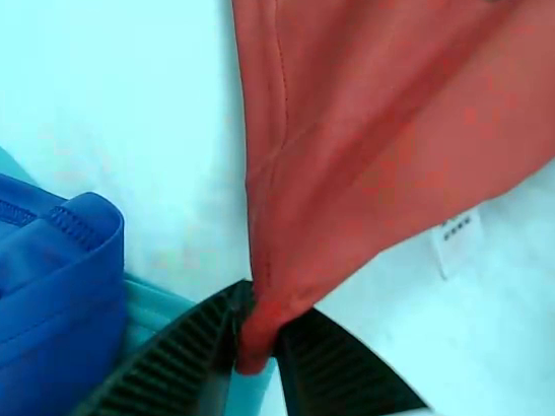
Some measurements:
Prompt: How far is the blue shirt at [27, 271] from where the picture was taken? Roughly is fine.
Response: About 6 inches

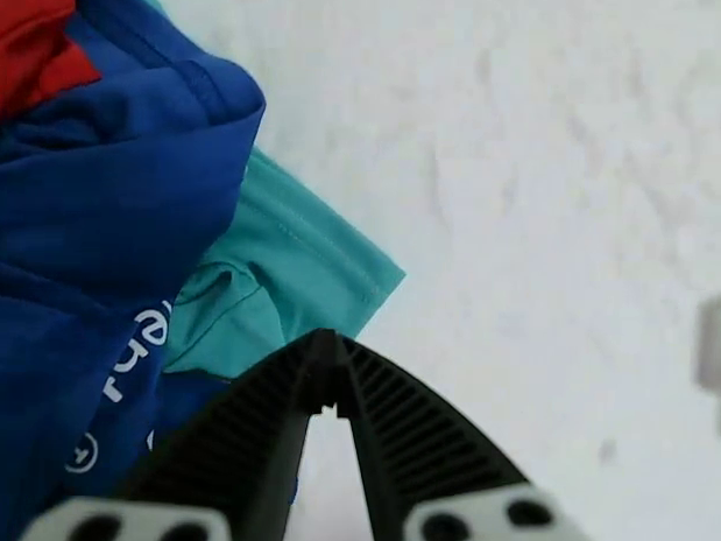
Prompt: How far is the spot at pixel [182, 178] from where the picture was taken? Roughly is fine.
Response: About 6 inches

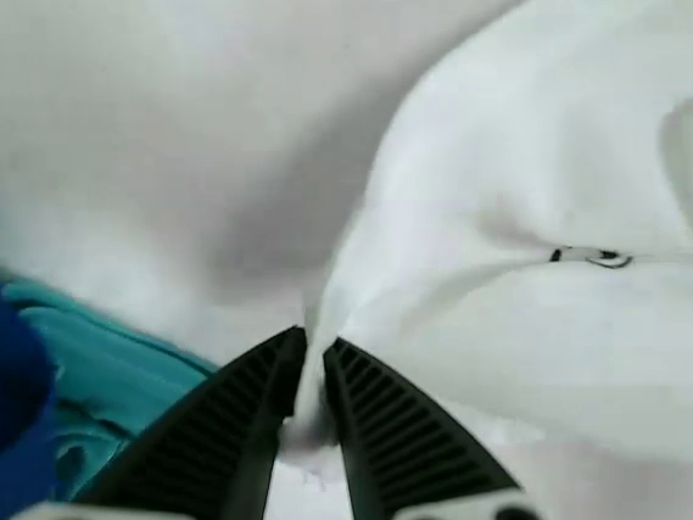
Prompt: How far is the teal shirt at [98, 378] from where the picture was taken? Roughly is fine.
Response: About 6 inches

